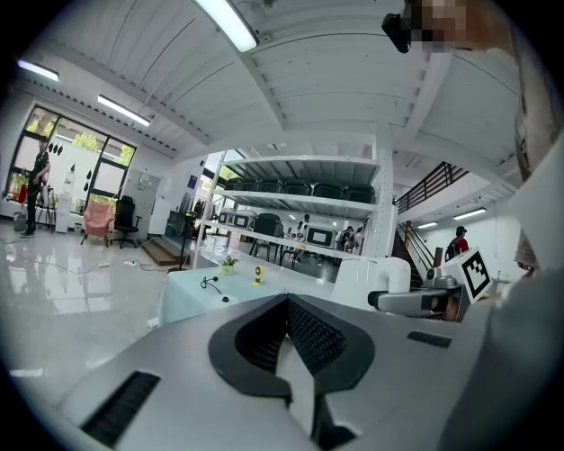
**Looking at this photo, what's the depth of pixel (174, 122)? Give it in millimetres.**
Pixel (174, 122) sits about 1896 mm away.

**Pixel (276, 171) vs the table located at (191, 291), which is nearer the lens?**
The table located at (191, 291) is closer.

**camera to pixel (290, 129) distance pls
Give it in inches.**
Roughly 77.5 in from the viewpoint.

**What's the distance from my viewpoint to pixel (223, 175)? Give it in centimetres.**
Looks like 555.7 cm.

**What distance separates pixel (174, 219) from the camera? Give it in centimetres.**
The depth is 362.9 cm.

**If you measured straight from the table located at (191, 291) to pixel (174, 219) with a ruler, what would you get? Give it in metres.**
Estimated: 4.171 m.

